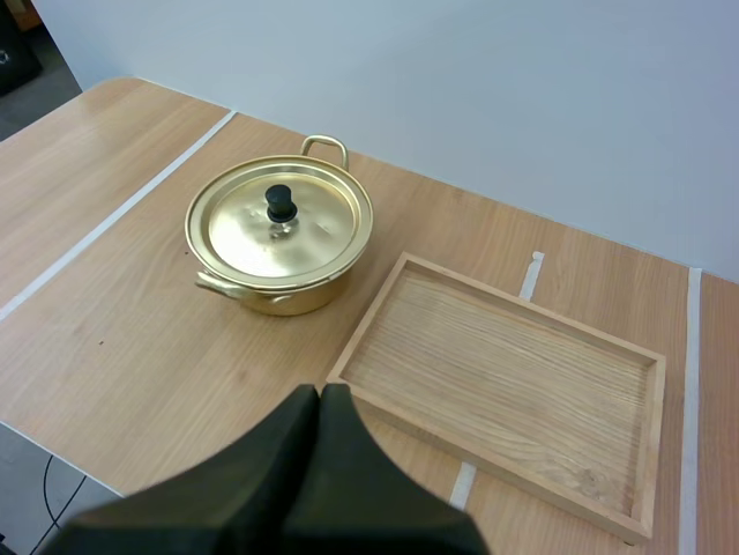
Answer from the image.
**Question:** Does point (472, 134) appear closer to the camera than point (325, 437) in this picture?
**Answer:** no

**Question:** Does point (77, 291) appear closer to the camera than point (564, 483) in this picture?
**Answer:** no

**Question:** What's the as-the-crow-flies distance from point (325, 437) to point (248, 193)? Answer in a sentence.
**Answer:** The straight-line distance between point (325, 437) and point (248, 193) is 376 millimetres.

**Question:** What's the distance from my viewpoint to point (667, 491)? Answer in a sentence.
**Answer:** Point (667, 491) has a depth from the camera of 350 millimetres.

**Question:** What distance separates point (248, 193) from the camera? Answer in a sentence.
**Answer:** The image puts point (248, 193) at a depth of 428 millimetres.

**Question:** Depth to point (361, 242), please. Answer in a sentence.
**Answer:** Along the camera's viewing axis, point (361, 242) is 396 millimetres out.

